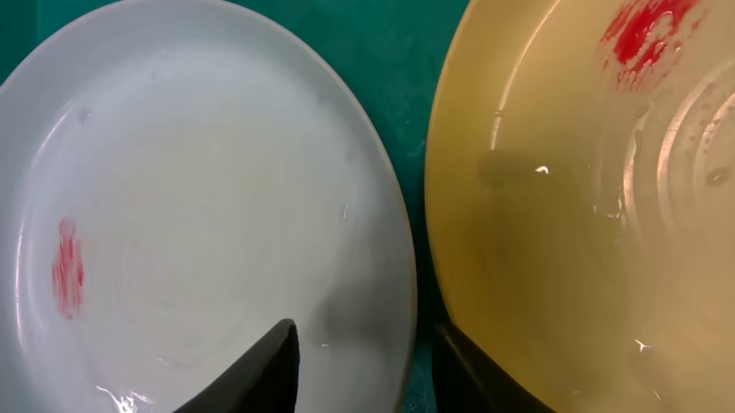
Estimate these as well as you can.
how far from the plate at (204,221) are the gripper tips right now
Use inches. Roughly is fine.
3
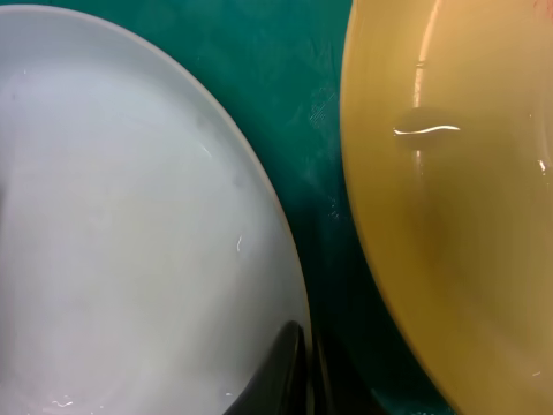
how far from the plate at (142,294) are the gripper tips right now
Use inches. Roughly is fine.
2
